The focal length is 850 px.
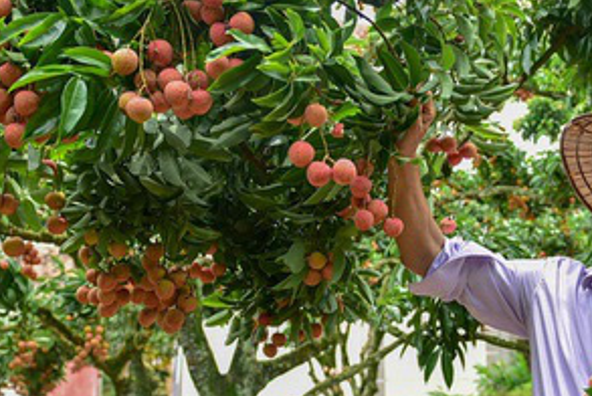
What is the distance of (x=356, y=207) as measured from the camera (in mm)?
1832

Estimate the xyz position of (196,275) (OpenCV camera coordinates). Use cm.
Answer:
(-24, 19, 217)

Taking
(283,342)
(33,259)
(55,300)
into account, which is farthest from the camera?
(55,300)

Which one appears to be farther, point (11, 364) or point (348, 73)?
point (11, 364)

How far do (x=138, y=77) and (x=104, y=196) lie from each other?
0.39 meters

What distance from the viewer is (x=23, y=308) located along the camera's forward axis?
5.67 m

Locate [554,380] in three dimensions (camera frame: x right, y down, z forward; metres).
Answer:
(0.61, 0.43, 1.98)

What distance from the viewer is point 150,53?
1636 mm

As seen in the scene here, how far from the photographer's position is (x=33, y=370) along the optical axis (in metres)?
8.74

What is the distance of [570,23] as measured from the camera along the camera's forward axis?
10.9 feet

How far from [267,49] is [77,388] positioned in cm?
1939

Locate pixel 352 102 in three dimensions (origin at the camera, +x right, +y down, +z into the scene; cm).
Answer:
(12, -20, 172)

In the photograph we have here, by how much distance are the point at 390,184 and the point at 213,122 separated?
441 mm

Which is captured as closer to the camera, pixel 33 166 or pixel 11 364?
pixel 33 166

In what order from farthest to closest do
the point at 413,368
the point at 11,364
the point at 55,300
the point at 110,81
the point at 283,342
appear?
the point at 413,368 → the point at 11,364 → the point at 55,300 → the point at 283,342 → the point at 110,81

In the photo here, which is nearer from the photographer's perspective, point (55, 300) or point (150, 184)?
point (150, 184)

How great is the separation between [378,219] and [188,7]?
0.60 meters

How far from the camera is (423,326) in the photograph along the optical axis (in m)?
3.78

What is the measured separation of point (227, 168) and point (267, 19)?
409 millimetres

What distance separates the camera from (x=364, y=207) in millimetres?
1834

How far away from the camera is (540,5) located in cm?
343

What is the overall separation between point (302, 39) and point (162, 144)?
34 centimetres

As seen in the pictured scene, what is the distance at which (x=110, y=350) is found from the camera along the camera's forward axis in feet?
22.5
